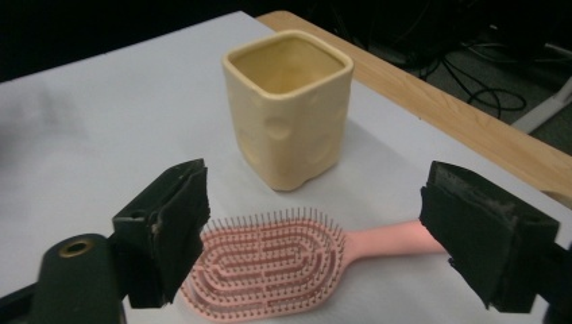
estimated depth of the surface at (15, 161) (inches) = 12.0
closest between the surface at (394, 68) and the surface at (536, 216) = surface at (536, 216)
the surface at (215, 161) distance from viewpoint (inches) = 11.7
